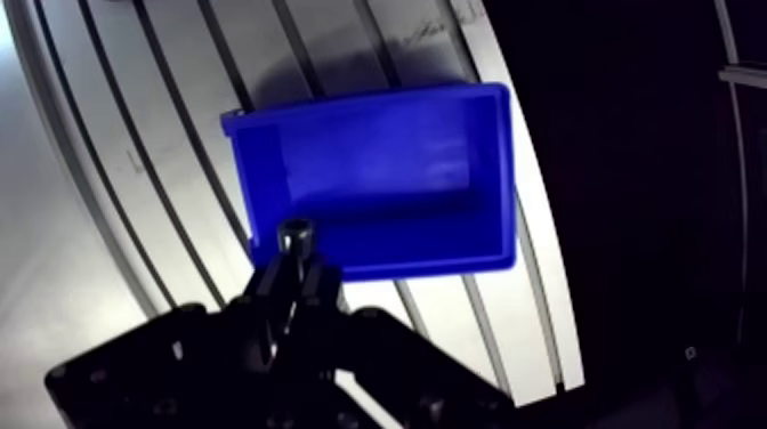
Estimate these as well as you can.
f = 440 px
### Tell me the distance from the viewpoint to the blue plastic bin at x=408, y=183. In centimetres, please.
30.2 cm

